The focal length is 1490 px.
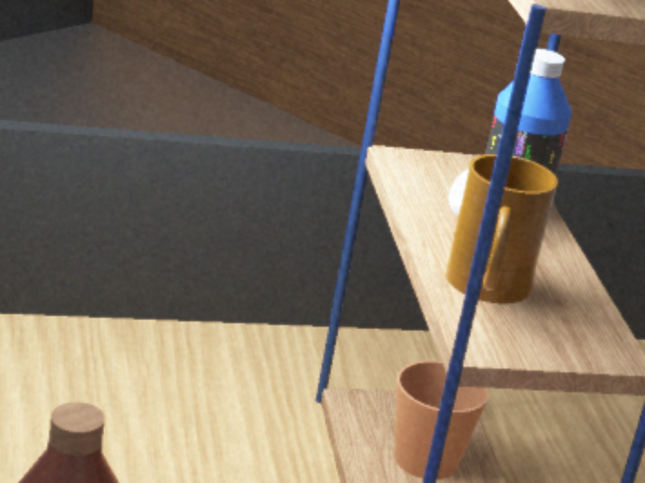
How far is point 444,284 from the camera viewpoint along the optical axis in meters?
1.139

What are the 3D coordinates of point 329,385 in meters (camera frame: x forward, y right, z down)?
(1.512, 0.007, 0.146)

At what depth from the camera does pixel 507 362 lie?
1048mm

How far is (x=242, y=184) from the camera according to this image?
4.981ft

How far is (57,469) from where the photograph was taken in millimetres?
854

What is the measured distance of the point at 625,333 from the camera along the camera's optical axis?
1.114 meters

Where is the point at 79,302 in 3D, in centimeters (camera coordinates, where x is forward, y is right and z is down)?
(155.0, -24.9, 6.2)

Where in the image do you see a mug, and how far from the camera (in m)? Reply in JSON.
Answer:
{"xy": [511, 231], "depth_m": 1.096}

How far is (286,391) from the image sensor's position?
1.491 m

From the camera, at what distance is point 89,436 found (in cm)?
84.8

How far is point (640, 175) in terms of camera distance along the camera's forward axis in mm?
1601
